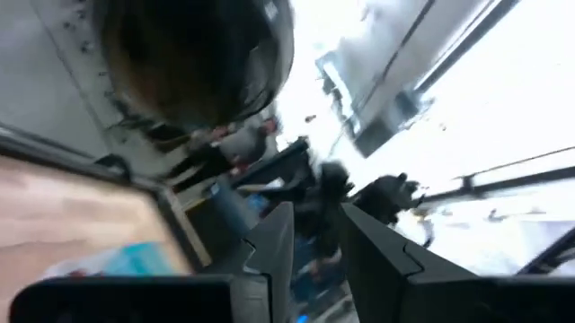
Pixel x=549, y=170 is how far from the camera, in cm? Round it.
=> 198 centimeters
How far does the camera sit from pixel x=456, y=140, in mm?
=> 2573 millimeters
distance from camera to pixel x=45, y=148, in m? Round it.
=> 0.42 meters
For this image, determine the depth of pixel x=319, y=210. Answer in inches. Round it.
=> 16 inches
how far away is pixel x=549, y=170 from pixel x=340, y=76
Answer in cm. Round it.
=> 243 centimeters
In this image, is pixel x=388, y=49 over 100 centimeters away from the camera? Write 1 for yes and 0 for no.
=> 1
